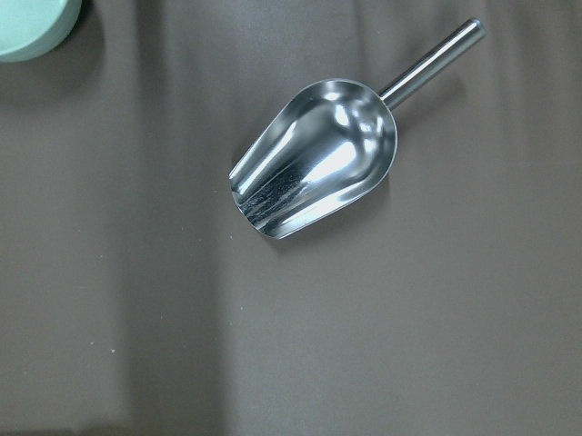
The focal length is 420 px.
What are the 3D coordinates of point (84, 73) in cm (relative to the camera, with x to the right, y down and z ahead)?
(-18.4, -12.7, 37.0)

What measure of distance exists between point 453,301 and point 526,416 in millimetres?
119

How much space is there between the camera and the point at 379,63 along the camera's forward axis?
1.220 feet

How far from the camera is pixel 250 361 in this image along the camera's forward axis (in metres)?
0.365

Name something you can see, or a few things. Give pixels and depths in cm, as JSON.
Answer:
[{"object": "metal scoop", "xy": [318, 159], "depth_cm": 34.3}]

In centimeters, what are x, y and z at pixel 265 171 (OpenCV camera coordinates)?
(-2.2, -3.8, 34.7)

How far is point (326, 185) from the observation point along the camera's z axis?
1.125 feet

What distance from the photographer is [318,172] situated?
1.127 feet

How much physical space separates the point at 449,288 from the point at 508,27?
0.781 feet

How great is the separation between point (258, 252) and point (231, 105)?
0.131 meters

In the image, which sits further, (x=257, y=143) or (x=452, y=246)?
(x=452, y=246)

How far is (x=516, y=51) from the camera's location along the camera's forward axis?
37.3cm

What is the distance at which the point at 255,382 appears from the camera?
1.198 feet

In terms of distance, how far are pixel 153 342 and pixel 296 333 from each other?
0.408ft

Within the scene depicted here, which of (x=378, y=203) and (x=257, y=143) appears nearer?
(x=257, y=143)

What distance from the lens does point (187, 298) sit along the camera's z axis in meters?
0.366

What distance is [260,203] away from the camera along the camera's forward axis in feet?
1.157
